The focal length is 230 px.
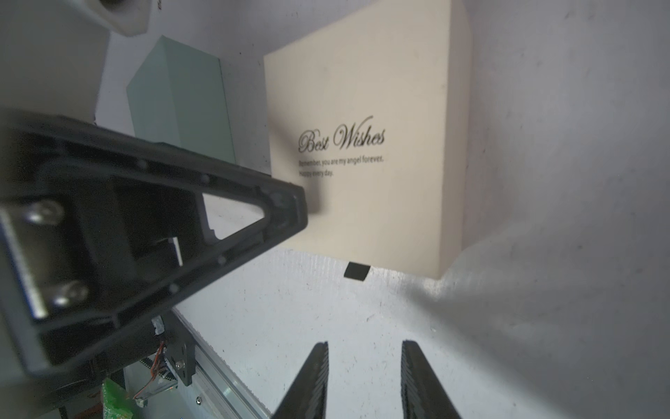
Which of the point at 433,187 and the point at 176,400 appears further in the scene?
the point at 176,400

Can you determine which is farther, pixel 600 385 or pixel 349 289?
pixel 349 289

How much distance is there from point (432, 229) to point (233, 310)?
0.201 meters

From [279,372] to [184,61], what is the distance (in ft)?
0.722

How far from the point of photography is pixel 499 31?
7.8 cm

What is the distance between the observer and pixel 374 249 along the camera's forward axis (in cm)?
8.2

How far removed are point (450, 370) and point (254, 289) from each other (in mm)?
143

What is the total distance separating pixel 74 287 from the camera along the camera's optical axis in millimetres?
69

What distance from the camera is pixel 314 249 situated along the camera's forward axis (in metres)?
0.099

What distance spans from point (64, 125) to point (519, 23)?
13.5 cm

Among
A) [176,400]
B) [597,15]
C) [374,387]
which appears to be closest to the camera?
[597,15]

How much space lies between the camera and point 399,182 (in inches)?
2.96

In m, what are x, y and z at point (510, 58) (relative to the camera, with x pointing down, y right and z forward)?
(-0.048, 0.057, 0.078)

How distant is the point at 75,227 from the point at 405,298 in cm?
12.3

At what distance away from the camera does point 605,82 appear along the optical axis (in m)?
0.067

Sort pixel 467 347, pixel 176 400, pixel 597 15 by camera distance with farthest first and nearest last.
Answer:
pixel 176 400 > pixel 467 347 > pixel 597 15

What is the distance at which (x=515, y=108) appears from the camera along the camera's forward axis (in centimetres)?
7.9

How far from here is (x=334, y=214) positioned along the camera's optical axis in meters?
0.091

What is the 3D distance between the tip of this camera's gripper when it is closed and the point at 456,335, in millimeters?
46

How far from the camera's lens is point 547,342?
84 millimetres

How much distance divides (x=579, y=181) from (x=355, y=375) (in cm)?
13.4

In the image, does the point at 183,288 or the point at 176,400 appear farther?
the point at 176,400

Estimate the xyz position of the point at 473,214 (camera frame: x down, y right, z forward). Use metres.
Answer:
(0.000, 0.052, 0.091)

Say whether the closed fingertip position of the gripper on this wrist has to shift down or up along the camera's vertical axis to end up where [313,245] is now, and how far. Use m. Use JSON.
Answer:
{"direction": "up", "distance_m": 0.038}

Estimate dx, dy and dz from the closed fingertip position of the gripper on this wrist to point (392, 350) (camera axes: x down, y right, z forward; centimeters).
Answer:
(1.5, 2.2, 2.6)

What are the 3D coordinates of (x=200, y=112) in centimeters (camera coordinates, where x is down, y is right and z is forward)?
(-6.6, -9.7, 16.3)

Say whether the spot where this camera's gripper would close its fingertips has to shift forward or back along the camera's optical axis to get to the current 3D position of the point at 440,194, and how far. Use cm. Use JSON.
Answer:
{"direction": "back", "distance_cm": 2.6}
